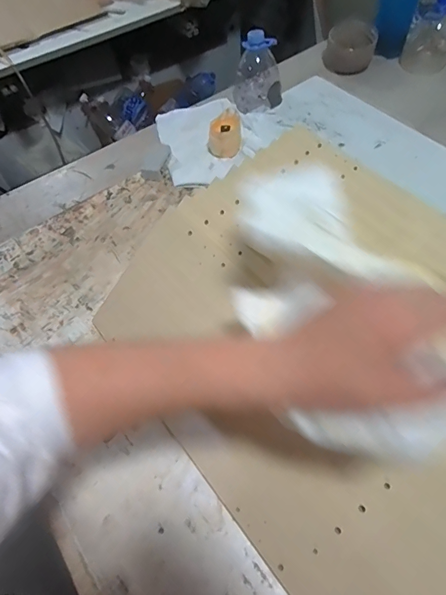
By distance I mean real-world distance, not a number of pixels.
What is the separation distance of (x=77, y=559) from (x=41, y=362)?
262mm

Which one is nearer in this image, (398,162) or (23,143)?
(398,162)

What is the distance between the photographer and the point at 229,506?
405 mm

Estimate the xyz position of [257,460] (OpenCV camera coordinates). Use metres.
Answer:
(0.035, 0.168, 0.397)

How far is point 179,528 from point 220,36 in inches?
74.40

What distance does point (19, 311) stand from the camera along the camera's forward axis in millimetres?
569

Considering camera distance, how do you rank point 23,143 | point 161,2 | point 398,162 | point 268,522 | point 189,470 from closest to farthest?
point 268,522, point 189,470, point 398,162, point 161,2, point 23,143

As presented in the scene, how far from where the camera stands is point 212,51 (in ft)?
5.660

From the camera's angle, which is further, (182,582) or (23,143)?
(23,143)

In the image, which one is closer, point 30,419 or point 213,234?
point 30,419

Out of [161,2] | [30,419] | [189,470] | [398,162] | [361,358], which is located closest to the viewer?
[361,358]

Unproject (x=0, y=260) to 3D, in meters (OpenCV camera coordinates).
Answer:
(-0.359, -0.060, 0.621)

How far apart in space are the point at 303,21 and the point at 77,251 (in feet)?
4.563

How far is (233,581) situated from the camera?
38.4 cm

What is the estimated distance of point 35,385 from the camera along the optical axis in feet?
0.845

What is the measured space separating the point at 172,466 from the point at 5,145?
1.515 m

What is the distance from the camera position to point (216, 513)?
16.36 inches

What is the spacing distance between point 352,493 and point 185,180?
1.803 feet

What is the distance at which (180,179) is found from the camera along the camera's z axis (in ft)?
2.273

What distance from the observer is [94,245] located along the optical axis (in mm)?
633

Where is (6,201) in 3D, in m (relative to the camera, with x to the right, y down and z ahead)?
(-0.399, -0.177, 0.711)

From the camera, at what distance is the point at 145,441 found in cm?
46.0

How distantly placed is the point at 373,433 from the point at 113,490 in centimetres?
32.2
